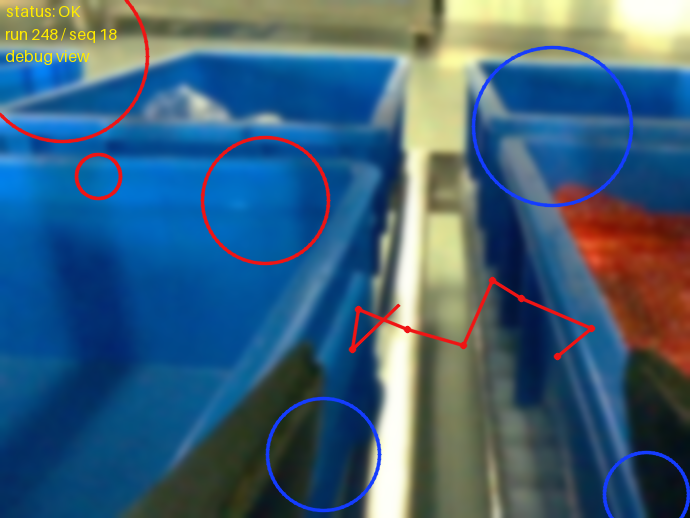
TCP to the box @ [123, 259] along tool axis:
26.0 cm
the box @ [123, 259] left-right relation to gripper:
left
